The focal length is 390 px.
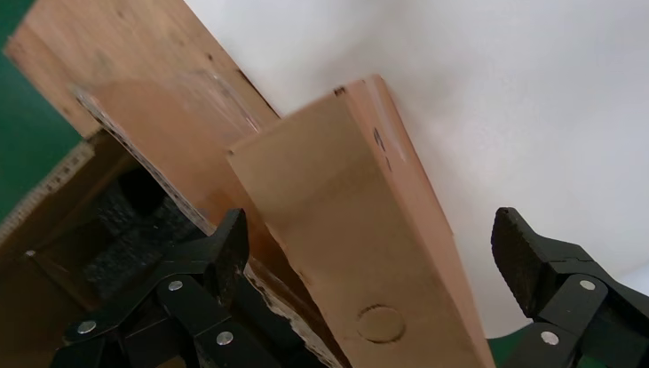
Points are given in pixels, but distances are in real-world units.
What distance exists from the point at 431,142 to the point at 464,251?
5.15 inches

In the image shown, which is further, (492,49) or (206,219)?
(492,49)

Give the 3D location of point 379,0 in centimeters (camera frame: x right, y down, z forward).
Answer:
(5.0, -16.7, 35.5)

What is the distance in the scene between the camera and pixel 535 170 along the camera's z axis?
1.252 ft

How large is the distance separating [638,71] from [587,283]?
1.112 ft

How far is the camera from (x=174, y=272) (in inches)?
4.57

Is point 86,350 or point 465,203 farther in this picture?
point 465,203

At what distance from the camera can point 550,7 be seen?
0.33 metres

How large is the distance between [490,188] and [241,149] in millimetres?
318

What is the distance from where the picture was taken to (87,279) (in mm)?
481

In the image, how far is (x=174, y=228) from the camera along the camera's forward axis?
45.6 cm

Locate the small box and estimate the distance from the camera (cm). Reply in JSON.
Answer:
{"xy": [361, 230], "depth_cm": 15.4}

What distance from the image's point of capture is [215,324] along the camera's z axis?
9.2 cm

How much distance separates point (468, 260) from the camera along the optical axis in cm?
42.6

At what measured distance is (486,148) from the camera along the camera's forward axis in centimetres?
38.3

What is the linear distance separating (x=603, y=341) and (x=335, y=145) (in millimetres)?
102

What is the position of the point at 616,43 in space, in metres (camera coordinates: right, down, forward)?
(0.257, -0.124, 0.331)

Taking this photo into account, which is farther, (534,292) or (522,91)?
(522,91)
